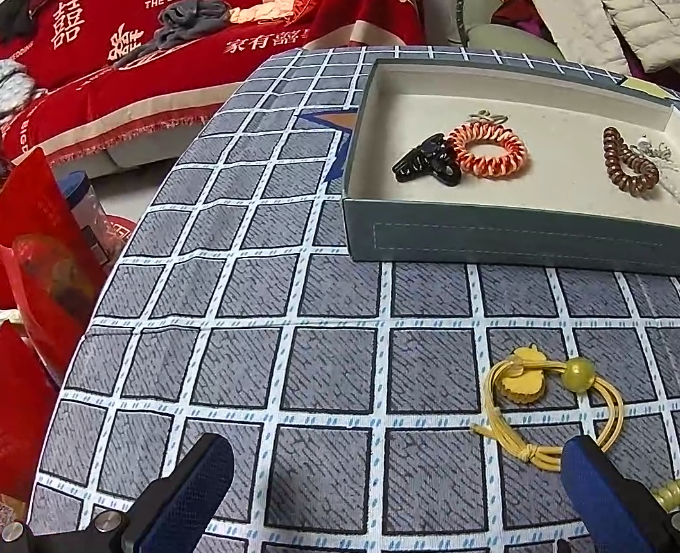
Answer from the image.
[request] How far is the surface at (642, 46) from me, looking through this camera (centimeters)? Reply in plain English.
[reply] From the lens, the surface at (642, 46) is about 47.1 cm away.
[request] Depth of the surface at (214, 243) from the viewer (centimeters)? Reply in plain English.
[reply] The z-distance from the camera to the surface at (214, 243) is 20.8 cm.
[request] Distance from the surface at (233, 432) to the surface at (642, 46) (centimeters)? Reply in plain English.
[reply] The real-world distance between the surface at (642, 46) and the surface at (233, 432) is approximately 82.2 cm.
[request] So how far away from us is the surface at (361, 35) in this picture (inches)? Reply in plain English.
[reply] Seen from the camera, the surface at (361, 35) lies at a depth of 31.3 in.
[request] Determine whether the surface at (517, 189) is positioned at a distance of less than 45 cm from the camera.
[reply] yep
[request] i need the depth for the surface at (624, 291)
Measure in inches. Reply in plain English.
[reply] From where the picture was taken, the surface at (624, 291) is about 6.1 in away.
